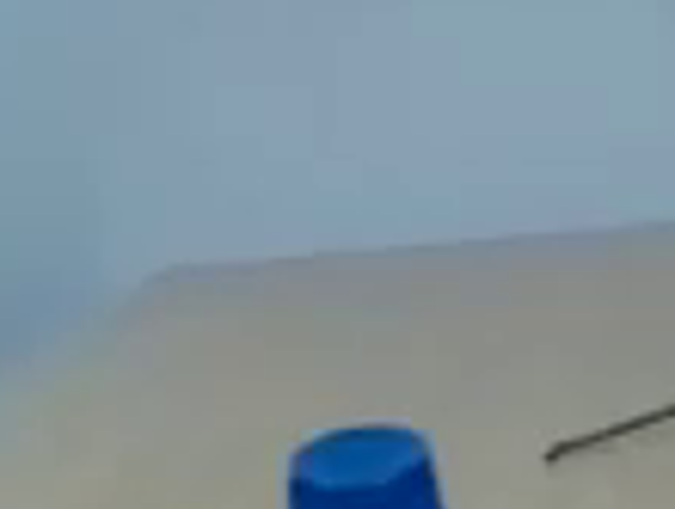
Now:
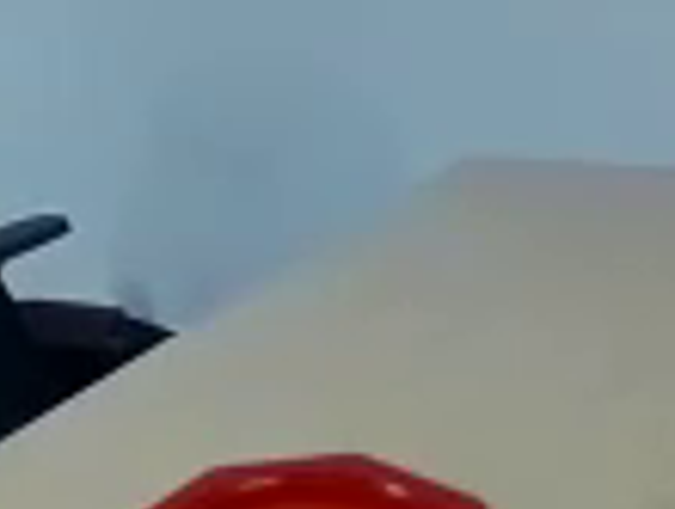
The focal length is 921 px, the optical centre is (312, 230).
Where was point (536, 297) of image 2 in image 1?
[188, 389]
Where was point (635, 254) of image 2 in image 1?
[291, 336]
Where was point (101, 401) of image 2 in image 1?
out of view
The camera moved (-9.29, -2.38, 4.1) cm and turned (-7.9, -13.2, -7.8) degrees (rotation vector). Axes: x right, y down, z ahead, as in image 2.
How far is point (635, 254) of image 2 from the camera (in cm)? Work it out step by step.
Match in image 1: (291, 336)
Lens distortion: too large to triangulate
Depth by eye ~ 64.0 cm
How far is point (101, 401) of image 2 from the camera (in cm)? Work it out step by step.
Match in image 1: out of view, so can't triangulate
Depth by eye ~ 49.6 cm
